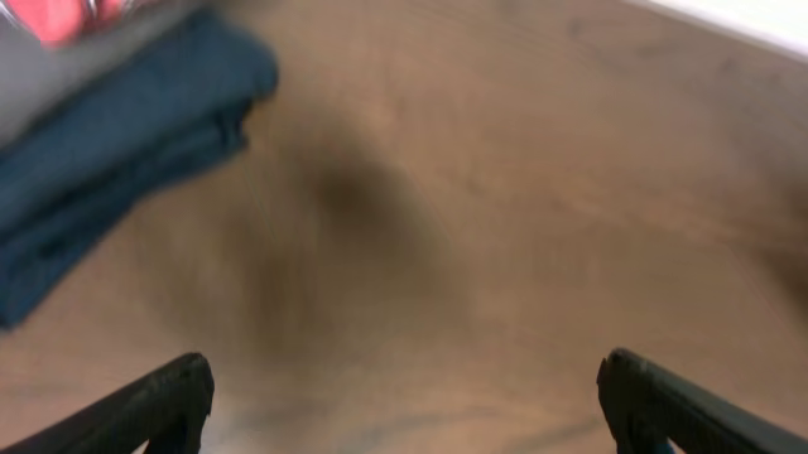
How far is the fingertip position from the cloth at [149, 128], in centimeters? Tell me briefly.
The gap from the gripper tips to the cloth at [149, 128] is around 24 cm.
